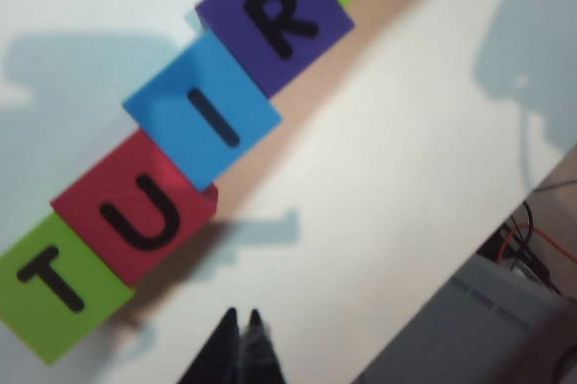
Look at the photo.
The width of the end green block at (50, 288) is 5 cm.
